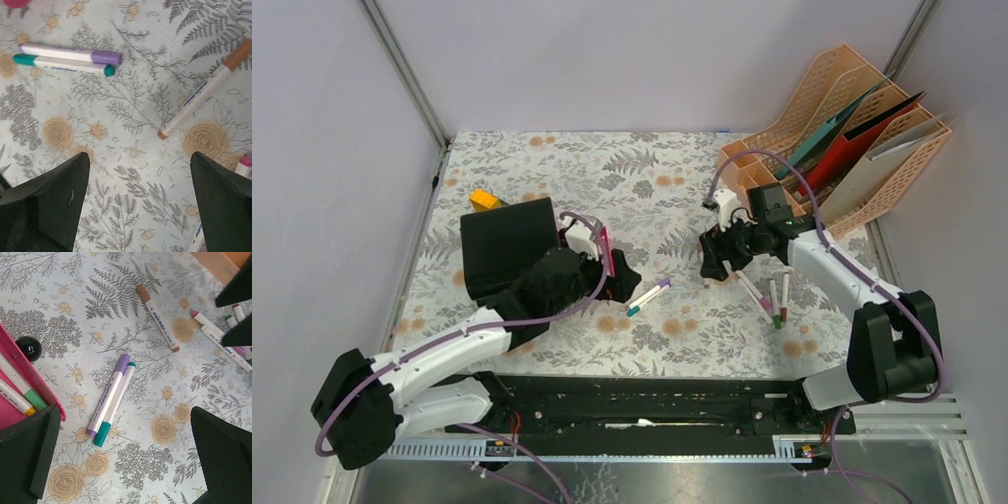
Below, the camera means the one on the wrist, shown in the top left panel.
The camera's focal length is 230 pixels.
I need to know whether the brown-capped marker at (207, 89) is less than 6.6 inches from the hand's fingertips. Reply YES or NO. YES
